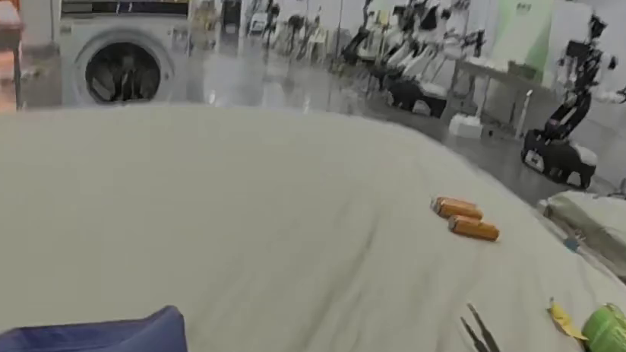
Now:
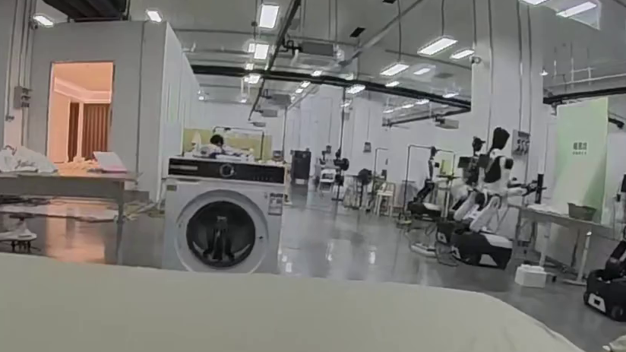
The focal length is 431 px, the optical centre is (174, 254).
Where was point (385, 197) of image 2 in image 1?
[317, 43]
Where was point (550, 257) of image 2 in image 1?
[487, 111]
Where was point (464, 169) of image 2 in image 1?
[399, 17]
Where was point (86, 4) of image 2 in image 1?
out of view
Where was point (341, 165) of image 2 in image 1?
[272, 12]
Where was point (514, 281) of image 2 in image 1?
[448, 130]
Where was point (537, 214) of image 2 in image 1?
[475, 67]
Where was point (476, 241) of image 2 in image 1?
[410, 88]
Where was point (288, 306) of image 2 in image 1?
[155, 134]
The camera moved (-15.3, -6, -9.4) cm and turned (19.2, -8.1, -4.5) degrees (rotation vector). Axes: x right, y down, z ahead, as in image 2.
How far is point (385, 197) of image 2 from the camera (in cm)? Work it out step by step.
Match in image 1: (317, 43)
Lens distortion: too large to triangulate
Depth by eye ≈ 734.4 cm
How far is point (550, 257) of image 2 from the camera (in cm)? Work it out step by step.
Match in image 1: (487, 111)
Lens distortion: too large to triangulate
Depth by eye ≈ 434.1 cm
